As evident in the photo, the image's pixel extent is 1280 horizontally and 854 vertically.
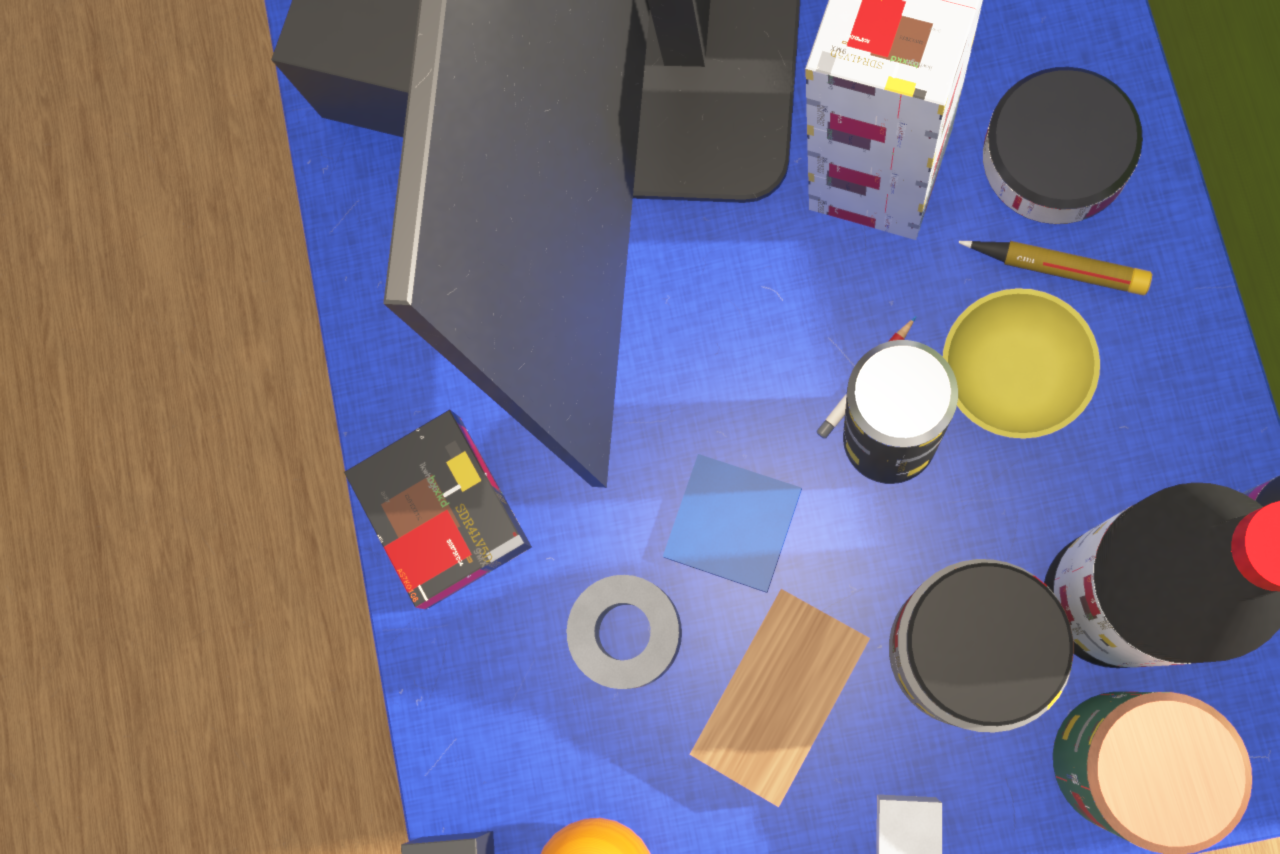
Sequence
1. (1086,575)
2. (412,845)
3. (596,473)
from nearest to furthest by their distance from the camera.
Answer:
(1086,575) → (596,473) → (412,845)

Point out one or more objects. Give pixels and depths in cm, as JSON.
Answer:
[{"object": "box", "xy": [884, 106], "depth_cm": 65.8}, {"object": "jar", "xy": [982, 646], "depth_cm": 65.8}]

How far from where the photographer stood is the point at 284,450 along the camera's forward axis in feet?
6.009

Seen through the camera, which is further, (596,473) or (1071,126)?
(1071,126)

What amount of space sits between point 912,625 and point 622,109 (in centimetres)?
29.8

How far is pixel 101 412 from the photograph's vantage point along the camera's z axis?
1874 mm

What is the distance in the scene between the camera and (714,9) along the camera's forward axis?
85.8 centimetres

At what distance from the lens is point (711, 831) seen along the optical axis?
2.559 feet

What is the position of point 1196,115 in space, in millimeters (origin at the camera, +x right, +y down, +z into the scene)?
(552, -309, 1394)

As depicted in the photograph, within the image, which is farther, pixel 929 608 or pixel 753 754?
pixel 753 754

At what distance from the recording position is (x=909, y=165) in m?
0.717

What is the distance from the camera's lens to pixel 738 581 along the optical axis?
31.29 inches

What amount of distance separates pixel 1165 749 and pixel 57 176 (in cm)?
173.8

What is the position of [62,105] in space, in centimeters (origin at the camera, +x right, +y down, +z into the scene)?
(-80.8, -45.0, 196.5)

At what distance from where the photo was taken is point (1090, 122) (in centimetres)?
79.0

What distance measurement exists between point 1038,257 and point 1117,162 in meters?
0.067

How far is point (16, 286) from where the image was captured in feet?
6.310

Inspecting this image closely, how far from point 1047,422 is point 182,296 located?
55.18 inches
